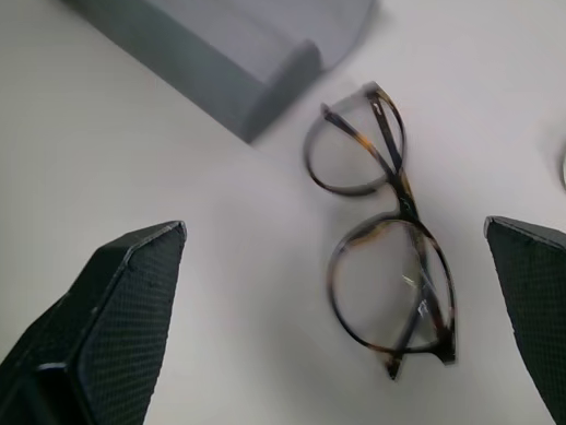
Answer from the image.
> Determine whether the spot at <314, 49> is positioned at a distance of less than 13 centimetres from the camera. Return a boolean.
False
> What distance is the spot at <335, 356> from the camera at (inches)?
6.7 inches
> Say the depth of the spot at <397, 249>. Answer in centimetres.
19.3 centimetres
